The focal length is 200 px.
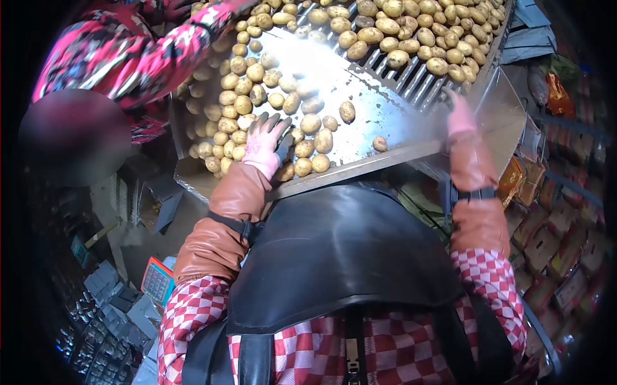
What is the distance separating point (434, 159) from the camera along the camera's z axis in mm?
862

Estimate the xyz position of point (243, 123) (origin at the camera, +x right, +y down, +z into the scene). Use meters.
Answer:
(-0.199, -0.179, 0.458)

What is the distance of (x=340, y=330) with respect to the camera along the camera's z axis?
0.382ft

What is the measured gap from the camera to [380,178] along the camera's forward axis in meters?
1.376

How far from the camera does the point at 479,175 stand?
276mm

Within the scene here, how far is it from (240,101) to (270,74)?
0.100m

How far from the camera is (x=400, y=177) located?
4.340 ft

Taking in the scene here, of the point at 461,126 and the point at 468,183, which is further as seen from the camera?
the point at 461,126

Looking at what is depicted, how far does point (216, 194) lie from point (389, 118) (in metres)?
0.448

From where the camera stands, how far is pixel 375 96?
1.475 feet

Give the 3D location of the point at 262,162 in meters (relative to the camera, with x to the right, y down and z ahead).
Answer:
(-0.120, -0.062, 0.386)

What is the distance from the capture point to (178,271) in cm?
24.2

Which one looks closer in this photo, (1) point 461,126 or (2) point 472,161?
(2) point 472,161

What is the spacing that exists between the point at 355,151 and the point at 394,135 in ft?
0.375

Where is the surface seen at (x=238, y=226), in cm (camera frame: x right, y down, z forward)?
(-15.7, 6.3, 34.5)

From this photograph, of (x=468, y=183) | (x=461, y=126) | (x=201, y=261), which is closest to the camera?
(x=201, y=261)

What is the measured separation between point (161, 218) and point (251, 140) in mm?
1602

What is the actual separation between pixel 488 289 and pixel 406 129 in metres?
0.435

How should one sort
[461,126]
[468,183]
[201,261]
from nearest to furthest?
[201,261] < [468,183] < [461,126]

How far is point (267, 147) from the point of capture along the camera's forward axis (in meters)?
0.388

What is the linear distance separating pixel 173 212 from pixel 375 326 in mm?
1896

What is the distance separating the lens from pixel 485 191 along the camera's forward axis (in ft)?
0.897
